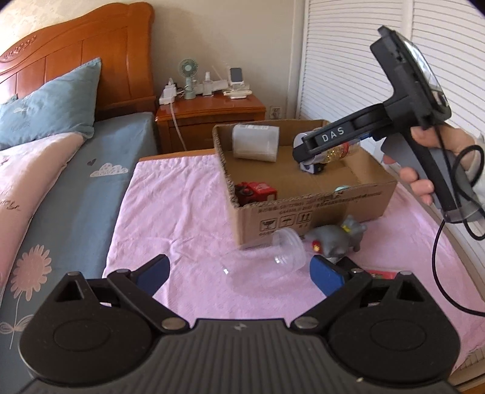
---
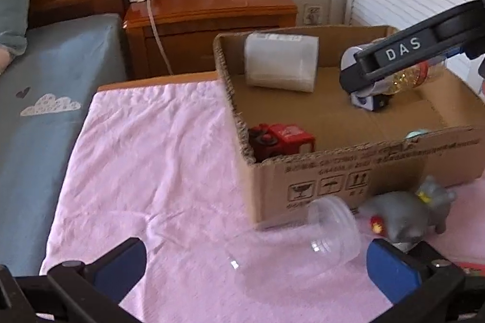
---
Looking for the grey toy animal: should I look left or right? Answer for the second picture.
right

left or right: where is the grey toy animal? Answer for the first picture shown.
right

